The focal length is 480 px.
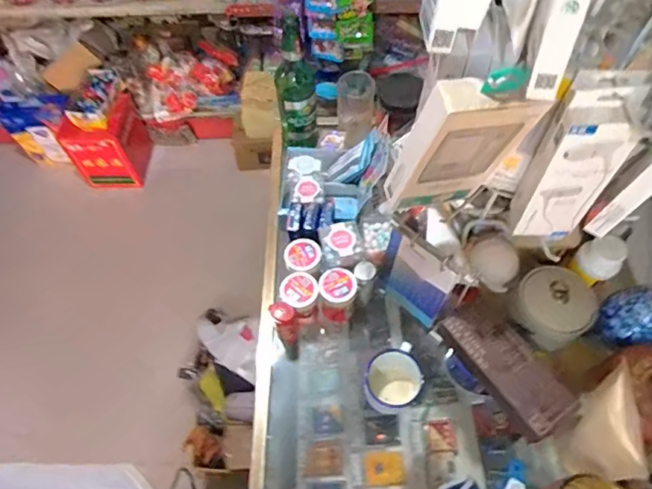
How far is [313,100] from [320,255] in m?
0.292

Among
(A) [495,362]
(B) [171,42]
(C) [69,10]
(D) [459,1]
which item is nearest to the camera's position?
(D) [459,1]

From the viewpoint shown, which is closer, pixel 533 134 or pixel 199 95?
pixel 533 134

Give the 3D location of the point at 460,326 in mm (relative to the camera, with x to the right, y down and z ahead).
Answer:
(177, 108, 628)

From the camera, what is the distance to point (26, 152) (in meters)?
2.180

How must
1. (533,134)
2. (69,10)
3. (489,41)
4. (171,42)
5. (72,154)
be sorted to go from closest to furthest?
(489,41), (533,134), (69,10), (72,154), (171,42)

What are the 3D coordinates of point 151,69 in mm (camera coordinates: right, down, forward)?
(-745, -748, 2044)

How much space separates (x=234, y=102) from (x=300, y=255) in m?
1.625

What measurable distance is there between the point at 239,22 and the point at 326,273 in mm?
1741

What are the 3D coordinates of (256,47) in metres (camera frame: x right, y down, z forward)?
(-0.309, -0.875, 2.120)

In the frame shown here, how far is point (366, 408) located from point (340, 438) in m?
0.084

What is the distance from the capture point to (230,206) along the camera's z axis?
2.417 m

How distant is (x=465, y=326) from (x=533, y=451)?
1.251ft

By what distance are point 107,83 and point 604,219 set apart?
6.170ft

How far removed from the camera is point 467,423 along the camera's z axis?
90.9 cm

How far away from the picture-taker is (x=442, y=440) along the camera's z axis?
3.011 feet

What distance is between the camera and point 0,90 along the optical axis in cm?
196.6

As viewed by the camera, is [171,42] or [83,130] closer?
[83,130]

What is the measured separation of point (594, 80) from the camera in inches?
16.23

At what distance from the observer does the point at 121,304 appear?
244.3cm

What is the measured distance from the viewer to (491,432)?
87.7 centimetres

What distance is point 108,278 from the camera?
2460 millimetres

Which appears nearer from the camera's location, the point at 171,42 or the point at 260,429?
the point at 260,429
